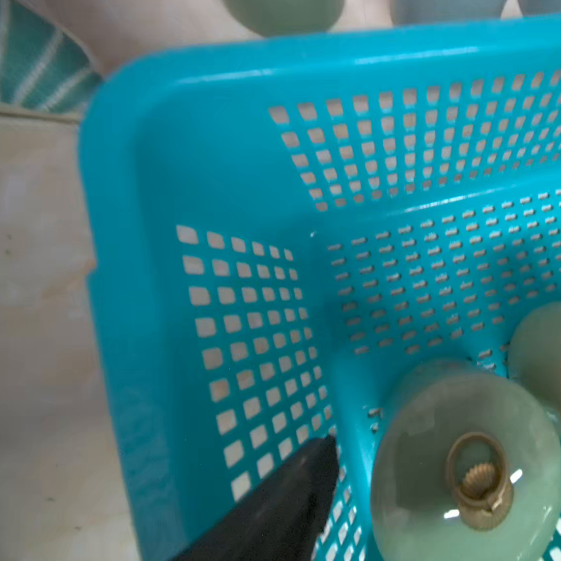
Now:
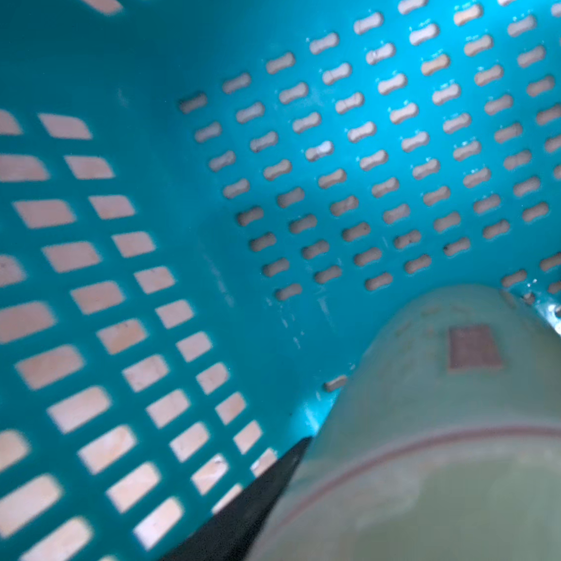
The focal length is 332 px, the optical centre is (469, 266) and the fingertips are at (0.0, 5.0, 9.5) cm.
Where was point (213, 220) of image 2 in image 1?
[331, 305]
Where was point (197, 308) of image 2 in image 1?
[318, 352]
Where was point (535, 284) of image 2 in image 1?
[496, 358]
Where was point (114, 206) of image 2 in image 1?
[294, 294]
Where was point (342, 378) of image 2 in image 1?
[378, 411]
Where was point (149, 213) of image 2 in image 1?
[307, 299]
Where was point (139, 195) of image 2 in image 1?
[304, 289]
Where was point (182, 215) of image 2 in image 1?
[318, 301]
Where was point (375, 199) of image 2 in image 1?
[417, 304]
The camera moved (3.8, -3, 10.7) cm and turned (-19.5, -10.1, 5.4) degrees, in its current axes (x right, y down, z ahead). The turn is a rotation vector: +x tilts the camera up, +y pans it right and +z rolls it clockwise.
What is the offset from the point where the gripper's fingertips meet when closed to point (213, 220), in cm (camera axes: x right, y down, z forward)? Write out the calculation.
In image 1: (331, 305)
Lens distortion: small
Without the rotation = (331, 305) rotated by (19.5, 10.1, -5.4) degrees = (393, 201)
Disparity in x = 393 - 213 = 180 px
Pixels from centre = 393 - 469 = -76 px
Depth = (focal length * move right - pixels from centre * move ahead) / disparity = (332 * 3.8 - (-76) * 10.7) / 180 = (1261.6 - (-813.2)) / 180 = 2074.8 / 180 = 11.5 cm
Right of the camera = (x - centre x) * depth / focal length = (213 - 469) * 11.5 / 332 = -8.9 cm
Down from the camera = (y - centre y) * depth / focal length = (220 - 266) * 11.5 / 332 = -1.6 cm
From the fingertips = (right, down, depth) - fingertips = (-8.9, -1.6, 11.5) - (0.0, 5.0, 9.5) = (-8.9, -6.6, 2.0) cm
Is that point where the fingertips would close? no
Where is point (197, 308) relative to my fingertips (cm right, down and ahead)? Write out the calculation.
In image 1: (318, 352)
Lens distortion: small
Without the rotation = (318, 352) rotated by (19.5, 10.1, -5.4) degrees = (391, 245)
Disparity in x = 391 - 197 = 194 px
Pixels from centre = 391 - 469 = -78 px
Depth = (focal length * move right - pixels from centre * move ahead) / disparity = (332 * 3.8 - (-78) * 10.7) / 194 = (1261.6 - (-834.6)) / 194 = 2096.2 / 194 = 10.8 cm
Right of the camera = (x - centre x) * depth / focal length = (197 - 469) * 10.8 / 332 = -8.8 cm
Down from the camera = (y - centre y) * depth / focal length = (308 - 266) * 10.8 / 332 = 1.4 cm
From the fingertips = (right, down, depth) - fingertips = (-8.8, 1.4, 10.8) - (0.0, 5.0, 9.5) = (-8.8, -3.6, 1.3) cm
Is that point where the fingertips would close? no
